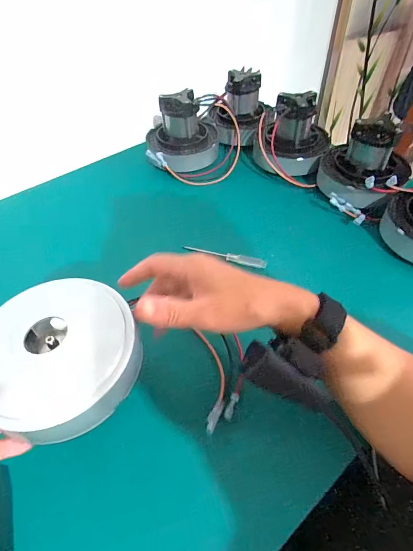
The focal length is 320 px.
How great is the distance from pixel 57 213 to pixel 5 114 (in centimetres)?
39.6

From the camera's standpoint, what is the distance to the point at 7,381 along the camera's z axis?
22.6 centimetres

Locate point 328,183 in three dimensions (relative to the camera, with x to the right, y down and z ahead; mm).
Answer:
(189, -142, 497)

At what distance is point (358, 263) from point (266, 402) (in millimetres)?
276

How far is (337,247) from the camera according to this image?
49.4 cm

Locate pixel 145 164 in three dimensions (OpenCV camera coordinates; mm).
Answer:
(-122, -219, 635)

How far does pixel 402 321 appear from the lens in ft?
1.479

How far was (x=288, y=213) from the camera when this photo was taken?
1.782 ft

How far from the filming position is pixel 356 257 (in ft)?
1.549

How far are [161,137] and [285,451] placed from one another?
51.1cm

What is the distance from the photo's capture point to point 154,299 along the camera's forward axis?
234 mm

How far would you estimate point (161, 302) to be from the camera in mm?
236

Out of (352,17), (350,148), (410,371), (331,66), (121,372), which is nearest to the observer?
(121,372)

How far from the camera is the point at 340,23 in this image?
2.615 ft

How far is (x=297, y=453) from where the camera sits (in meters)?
0.279

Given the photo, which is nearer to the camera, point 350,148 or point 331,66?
point 350,148

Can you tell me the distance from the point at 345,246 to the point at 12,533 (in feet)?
1.623

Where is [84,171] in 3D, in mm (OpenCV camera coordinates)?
(-235, -199, 617)

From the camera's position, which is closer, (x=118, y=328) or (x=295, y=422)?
(x=118, y=328)

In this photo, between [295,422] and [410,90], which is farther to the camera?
[410,90]

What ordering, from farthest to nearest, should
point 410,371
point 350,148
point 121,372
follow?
point 350,148 > point 410,371 > point 121,372

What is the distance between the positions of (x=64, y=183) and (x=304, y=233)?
1.468 feet

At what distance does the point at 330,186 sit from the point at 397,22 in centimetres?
71.0
